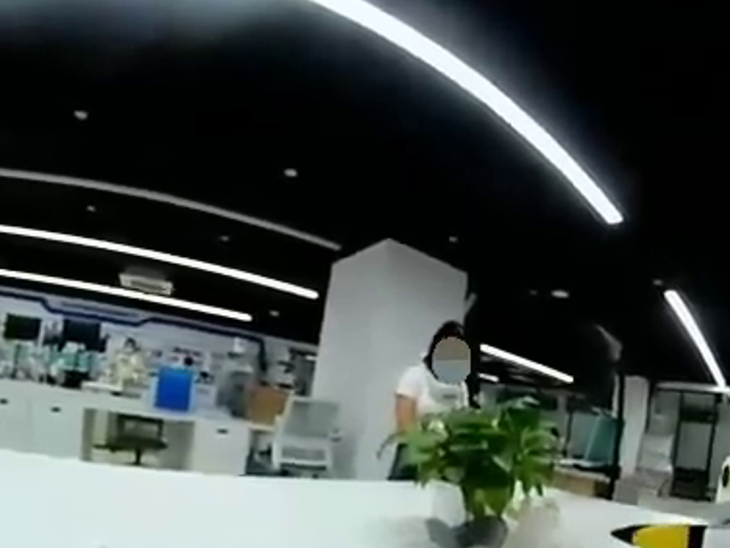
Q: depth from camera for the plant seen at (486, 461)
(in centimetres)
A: 70.6
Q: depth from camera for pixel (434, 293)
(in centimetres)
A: 350.9
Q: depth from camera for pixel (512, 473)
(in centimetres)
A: 68.5
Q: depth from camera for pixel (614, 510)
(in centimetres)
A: 109.8
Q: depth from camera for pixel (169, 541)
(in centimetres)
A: 49.0
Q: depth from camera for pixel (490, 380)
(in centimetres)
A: 437.6
